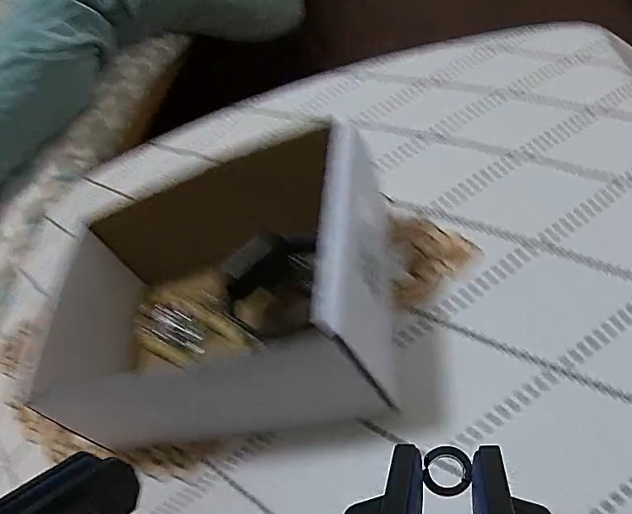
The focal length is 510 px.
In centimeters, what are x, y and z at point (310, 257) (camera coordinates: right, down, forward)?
(-0.3, 0.0, 26.9)

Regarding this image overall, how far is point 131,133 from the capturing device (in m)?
0.768

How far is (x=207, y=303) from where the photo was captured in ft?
0.983

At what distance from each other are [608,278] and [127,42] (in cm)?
87.1

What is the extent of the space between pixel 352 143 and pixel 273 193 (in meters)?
0.063

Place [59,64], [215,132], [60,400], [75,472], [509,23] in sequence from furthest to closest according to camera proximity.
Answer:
1. [509,23]
2. [59,64]
3. [215,132]
4. [60,400]
5. [75,472]

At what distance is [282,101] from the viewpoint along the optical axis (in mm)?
426

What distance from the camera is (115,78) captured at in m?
0.756

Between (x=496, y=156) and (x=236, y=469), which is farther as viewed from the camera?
(x=496, y=156)

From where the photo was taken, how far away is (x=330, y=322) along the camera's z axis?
163 mm

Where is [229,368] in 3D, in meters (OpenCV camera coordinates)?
(-0.033, 0.039, 0.182)

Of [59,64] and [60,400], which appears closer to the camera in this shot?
[60,400]

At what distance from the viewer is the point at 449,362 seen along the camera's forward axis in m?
0.214

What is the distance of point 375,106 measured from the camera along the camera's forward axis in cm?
36.4

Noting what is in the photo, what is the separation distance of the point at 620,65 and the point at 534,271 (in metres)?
0.194

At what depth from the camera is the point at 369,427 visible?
0.212 m

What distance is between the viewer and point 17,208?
54.8 centimetres

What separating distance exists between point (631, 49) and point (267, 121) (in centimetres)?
31.4

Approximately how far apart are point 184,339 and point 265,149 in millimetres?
116

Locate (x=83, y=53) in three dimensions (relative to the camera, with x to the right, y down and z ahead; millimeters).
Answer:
(-349, -296, 643)

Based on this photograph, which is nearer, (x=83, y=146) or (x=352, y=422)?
(x=352, y=422)

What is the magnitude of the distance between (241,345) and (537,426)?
0.511ft

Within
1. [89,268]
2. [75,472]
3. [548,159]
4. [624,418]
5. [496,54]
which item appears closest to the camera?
[75,472]
